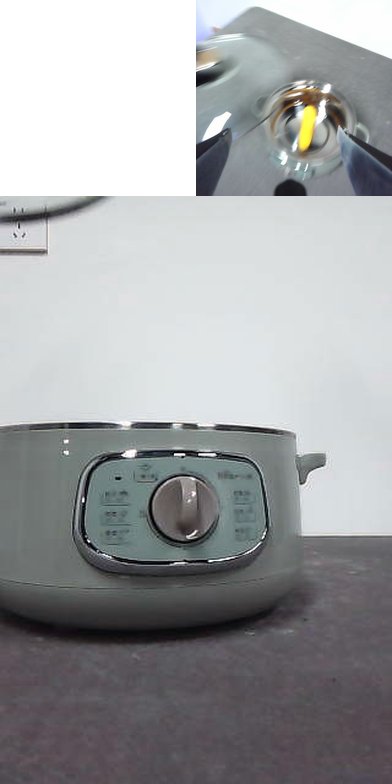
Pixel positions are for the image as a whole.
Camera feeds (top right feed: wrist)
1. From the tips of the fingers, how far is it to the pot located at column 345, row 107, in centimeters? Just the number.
37.7
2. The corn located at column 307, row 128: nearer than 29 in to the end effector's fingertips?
Yes
